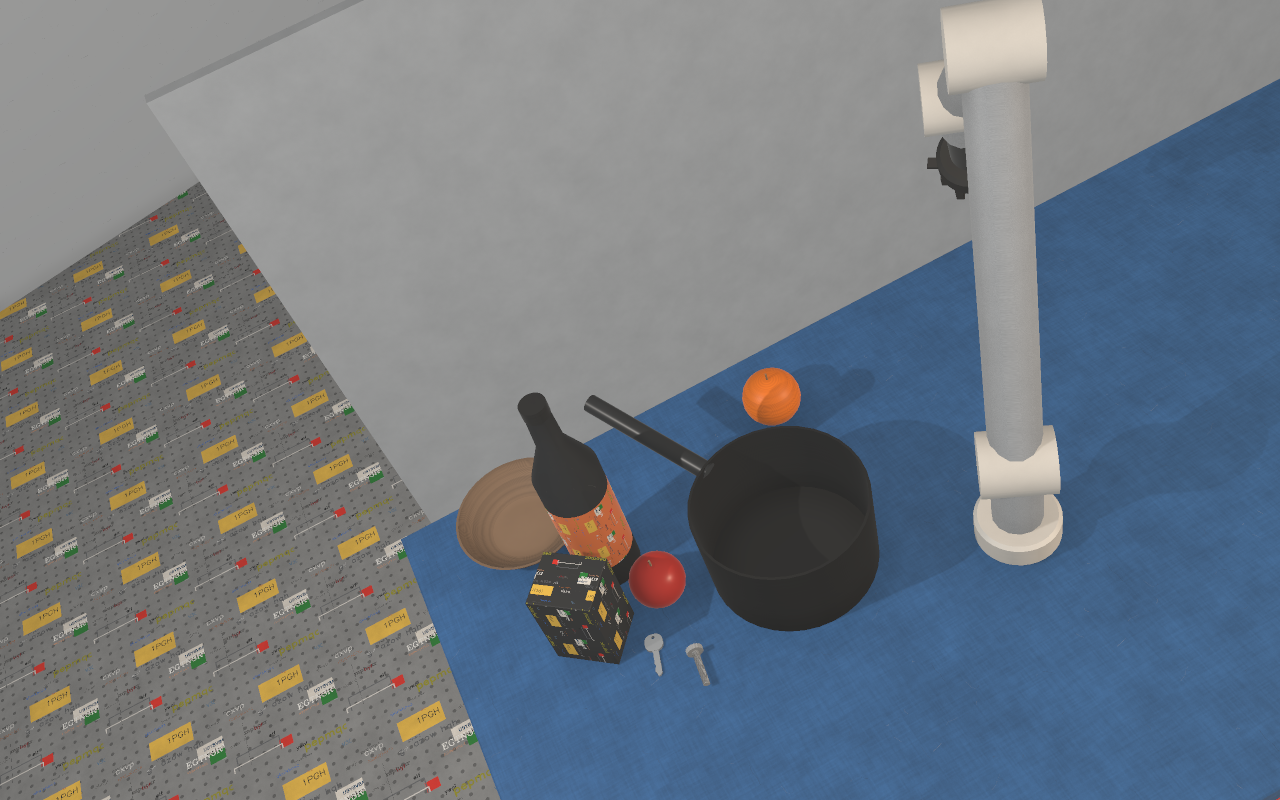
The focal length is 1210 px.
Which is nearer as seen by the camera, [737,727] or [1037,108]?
[737,727]

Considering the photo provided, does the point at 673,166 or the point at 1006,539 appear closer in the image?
the point at 1006,539

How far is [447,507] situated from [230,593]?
803 mm

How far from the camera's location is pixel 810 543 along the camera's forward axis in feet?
4.54

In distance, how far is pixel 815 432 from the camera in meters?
1.34

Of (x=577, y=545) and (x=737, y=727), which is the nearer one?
(x=737, y=727)

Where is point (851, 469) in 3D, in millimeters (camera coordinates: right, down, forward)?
(236, 77, 1343)

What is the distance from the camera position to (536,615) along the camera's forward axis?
4.275ft

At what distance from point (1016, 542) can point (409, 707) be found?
55.11 inches

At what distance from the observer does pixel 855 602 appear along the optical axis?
1.32 metres

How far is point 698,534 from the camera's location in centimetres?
134.2

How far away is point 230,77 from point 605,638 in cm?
79.6

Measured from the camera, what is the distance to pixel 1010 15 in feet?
3.13

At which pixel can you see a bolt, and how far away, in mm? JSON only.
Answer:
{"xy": [696, 654], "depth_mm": 1319}

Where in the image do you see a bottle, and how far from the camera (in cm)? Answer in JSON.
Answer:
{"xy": [577, 492], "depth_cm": 127.8}

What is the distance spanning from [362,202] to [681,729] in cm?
81.7

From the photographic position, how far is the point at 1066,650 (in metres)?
1.23

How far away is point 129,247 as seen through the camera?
3.54 m

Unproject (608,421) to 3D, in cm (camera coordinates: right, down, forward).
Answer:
(-3.7, 2.5, 140.5)
